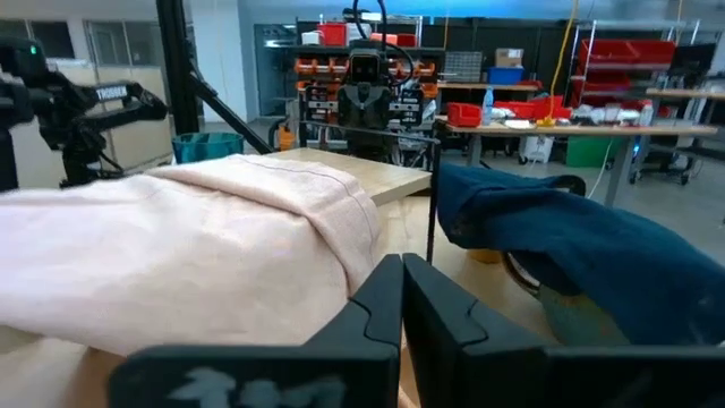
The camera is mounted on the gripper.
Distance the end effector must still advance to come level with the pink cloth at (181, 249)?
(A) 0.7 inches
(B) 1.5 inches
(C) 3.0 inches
(C)
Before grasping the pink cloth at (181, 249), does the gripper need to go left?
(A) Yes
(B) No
(A)
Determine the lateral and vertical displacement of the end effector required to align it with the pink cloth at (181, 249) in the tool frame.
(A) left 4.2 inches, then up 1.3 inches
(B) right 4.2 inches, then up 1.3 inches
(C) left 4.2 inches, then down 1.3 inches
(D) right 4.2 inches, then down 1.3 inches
(C)
